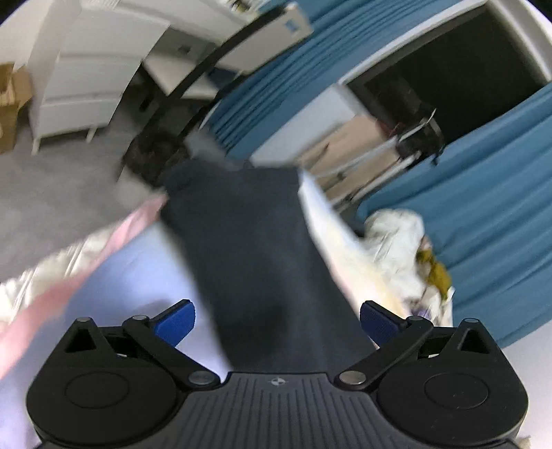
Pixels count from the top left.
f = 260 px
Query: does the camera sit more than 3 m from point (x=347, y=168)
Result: No.
